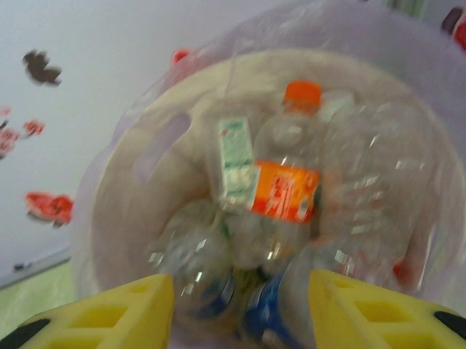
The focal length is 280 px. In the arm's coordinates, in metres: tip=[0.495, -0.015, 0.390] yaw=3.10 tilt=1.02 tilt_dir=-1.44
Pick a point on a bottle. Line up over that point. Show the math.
Bottle: at (377, 166)
Spot straight below the gripper: (290, 319)
Offset right in the picture ≈ 0.077 m
Offset up in the picture ≈ 0.092 m
Picture right, in the arm's axes = (cos(yaw), sin(yaw)) = (cos(3.10), sin(3.10)) = (-0.999, 0.042)
Picture up, in the arm's axes = (-sin(yaw), cos(yaw)) = (-0.042, -0.999)
Move = offset right * picture right + offset up * picture up = 0.077 * (-0.999, 0.042) + 0.092 * (-0.042, -0.999) = (-0.081, -0.089) m
New position = tip + move = (0.495, -0.015) + (-0.081, -0.089) = (0.414, -0.104) m
Distance to move = sqrt((-0.081)^2 + (-0.089)^2) = 0.120 m
Lined up already (within 0.02 m)? 0.120 >= 0.02, so no
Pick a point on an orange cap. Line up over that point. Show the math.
Orange cap: at (303, 94)
Spot straight below the gripper: (290, 319)
Offset right in the picture ≈ 0.036 m
Offset up in the picture ≈ 0.159 m
Picture right, in the arm's axes = (cos(yaw), sin(yaw)) = (cos(3.10), sin(3.10)) = (-0.999, 0.042)
Picture up, in the arm's axes = (-sin(yaw), cos(yaw)) = (-0.042, -0.999)
Move = offset right * picture right + offset up * picture up = 0.036 * (-0.999, 0.042) + 0.159 * (-0.042, -0.999) = (-0.043, -0.157) m
New position = tip + move = (0.495, -0.015) + (-0.043, -0.157) = (0.452, -0.172) m
Distance to move = sqrt((-0.043)^2 + (-0.157)^2) = 0.163 m
Lined up already (within 0.02 m)? 0.163 >= 0.02, so no
